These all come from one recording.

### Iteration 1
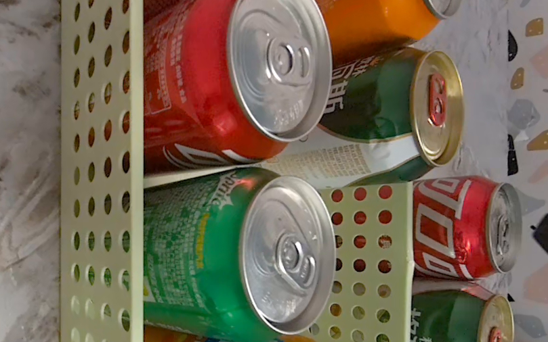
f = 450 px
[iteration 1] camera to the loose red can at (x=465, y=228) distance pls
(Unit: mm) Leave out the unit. 334
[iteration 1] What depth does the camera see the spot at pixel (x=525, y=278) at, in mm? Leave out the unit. 796

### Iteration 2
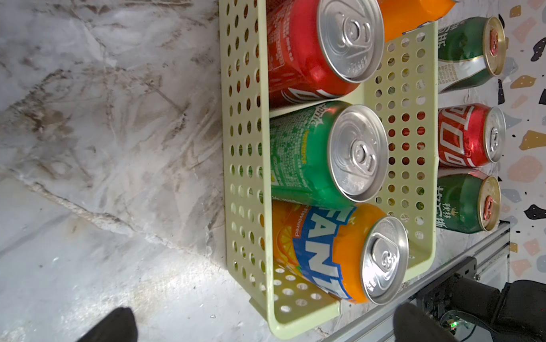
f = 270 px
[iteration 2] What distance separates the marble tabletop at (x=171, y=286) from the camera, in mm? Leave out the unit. 218
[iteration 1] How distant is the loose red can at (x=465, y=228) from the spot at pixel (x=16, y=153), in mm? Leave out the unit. 273
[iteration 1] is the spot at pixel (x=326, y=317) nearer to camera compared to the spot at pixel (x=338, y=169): no
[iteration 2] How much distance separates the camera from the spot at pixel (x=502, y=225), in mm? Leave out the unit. 662
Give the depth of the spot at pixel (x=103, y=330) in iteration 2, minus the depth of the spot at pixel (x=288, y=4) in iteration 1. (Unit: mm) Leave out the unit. -104
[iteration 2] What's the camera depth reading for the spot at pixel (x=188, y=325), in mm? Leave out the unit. 227
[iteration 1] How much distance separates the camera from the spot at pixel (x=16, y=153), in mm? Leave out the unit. 204
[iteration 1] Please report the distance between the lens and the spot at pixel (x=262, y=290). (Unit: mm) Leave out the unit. 161
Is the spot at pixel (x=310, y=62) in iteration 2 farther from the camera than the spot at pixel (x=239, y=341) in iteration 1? no
